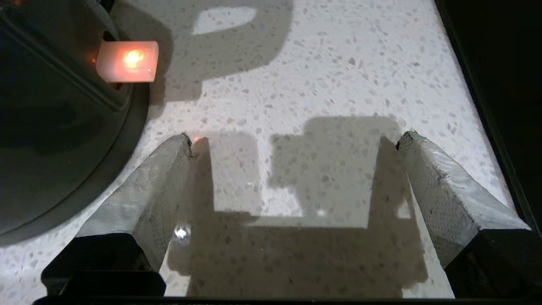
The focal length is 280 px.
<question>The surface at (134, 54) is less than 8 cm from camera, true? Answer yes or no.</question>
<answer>no</answer>
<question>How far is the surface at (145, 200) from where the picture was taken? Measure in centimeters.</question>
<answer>around 6.2 cm</answer>
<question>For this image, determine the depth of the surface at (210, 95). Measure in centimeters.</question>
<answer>around 15.2 cm</answer>
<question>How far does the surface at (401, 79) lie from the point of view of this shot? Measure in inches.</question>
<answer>around 5.8 in</answer>
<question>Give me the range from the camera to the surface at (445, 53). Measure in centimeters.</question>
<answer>around 15.0 cm</answer>
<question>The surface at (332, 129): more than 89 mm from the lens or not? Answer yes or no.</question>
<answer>yes</answer>
